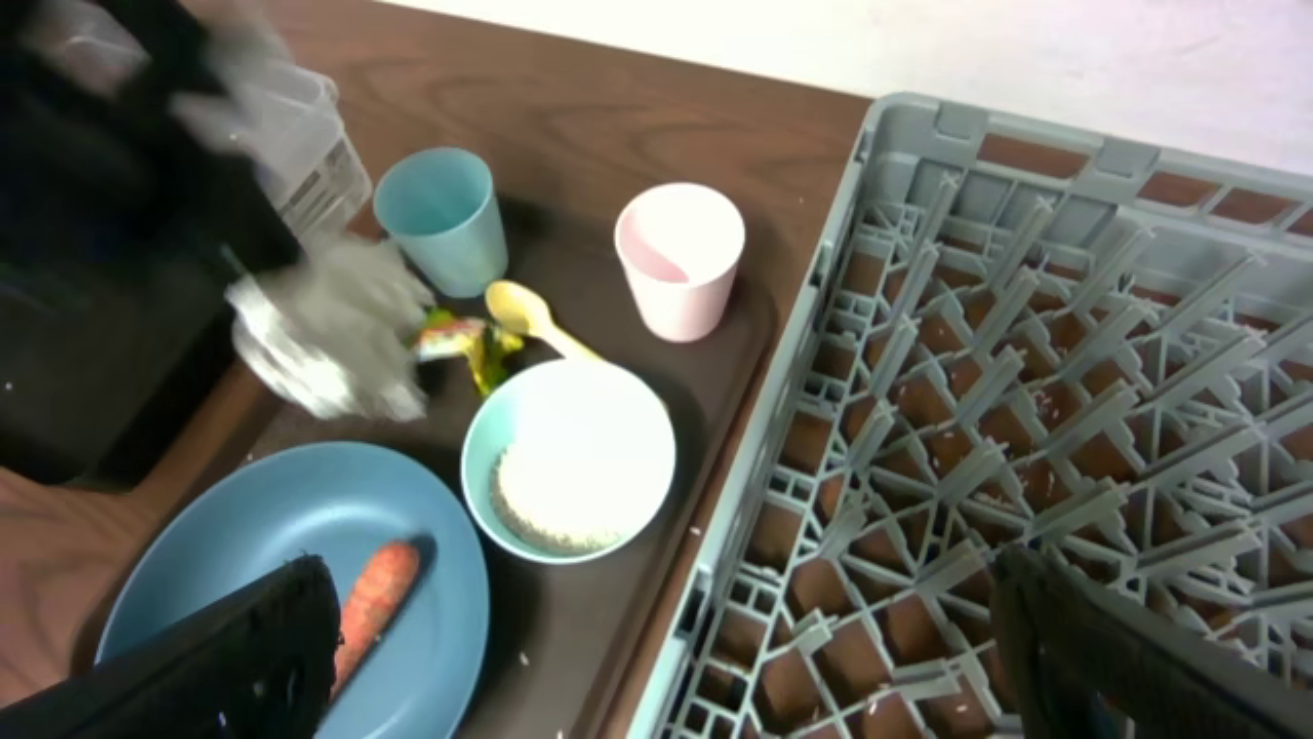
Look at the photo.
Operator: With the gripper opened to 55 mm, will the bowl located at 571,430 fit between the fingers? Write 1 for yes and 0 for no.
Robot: 0
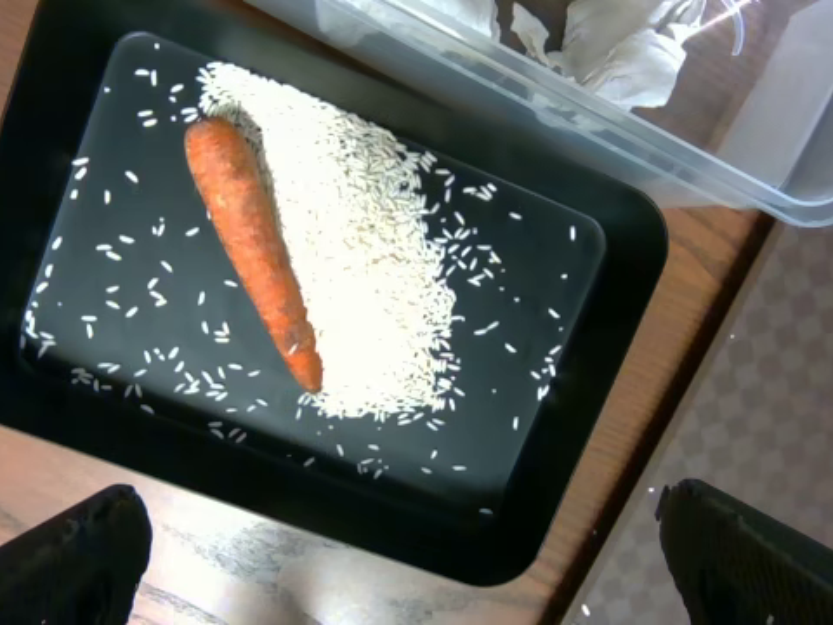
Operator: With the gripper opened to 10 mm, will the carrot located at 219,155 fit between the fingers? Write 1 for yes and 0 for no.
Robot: 0
